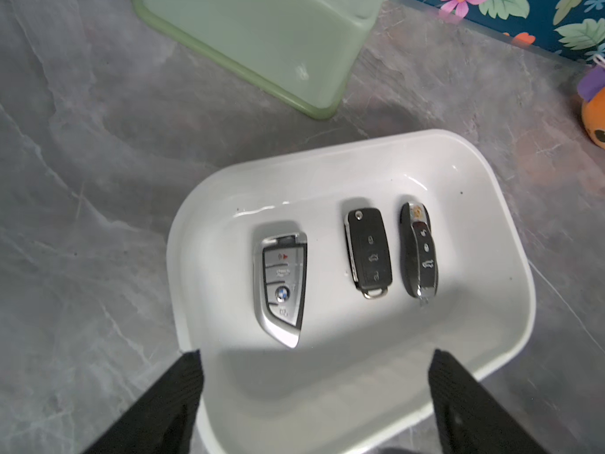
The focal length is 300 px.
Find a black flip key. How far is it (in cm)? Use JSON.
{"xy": [369, 251], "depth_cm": 23.8}
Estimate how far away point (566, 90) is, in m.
0.409
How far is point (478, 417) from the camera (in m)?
0.068
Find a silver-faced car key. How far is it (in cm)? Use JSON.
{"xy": [281, 287], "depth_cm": 21.5}
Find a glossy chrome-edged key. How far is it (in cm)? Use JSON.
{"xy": [419, 248], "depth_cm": 25.0}
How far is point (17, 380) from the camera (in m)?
0.173
